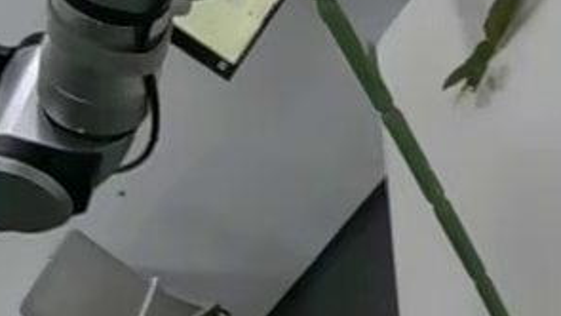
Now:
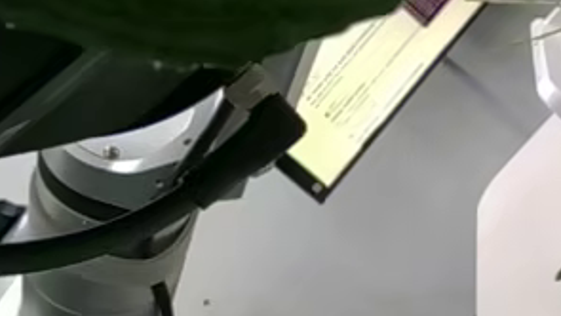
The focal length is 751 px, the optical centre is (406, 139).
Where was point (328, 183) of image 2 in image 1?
[232, 61]
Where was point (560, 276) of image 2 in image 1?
[446, 85]
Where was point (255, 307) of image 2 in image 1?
[172, 192]
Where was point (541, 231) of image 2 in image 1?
[430, 59]
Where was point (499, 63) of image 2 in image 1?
out of view
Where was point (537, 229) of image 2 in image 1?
[427, 59]
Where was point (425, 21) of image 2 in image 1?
out of view
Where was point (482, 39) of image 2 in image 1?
out of view
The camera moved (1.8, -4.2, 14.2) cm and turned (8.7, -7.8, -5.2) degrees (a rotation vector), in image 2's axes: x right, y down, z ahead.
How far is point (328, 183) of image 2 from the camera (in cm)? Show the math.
Match in image 1: (232, 61)
Lens distortion: small
Without the rotation = (232, 61) rotated by (-8.7, 7.8, 5.2) degrees = (340, 165)
Disparity in y = 165 - 183 = -18 px
Pixels from centre = 165 - 139 = 26 px
Depth = (focal length × move down - pixels from centre × move ahead) / disparity = (751 × (-4.2) - 26 × 14.2) / (-18) = (-3154.2 - 369.2) / (-18) = -3523.4 / (-18) = 195.7 cm
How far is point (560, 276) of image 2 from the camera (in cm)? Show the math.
Match in image 1: (446, 85)
Lens distortion: small
Without the rotation = (446, 85) rotated by (-8.7, 7.8, 5.2) degrees = (550, 208)
Disparity in y = 208 - 276 = -68 px
Pixels from centre = 208 - 139 = 69 px
Depth = (focal length × move down - pixels from centre × move ahead) / disparity = (751 × (-4.2) - 69 × 14.2) / (-68) = (-3154.2 - 979.8) / (-68) = -4134 / (-68) = 60.8 cm
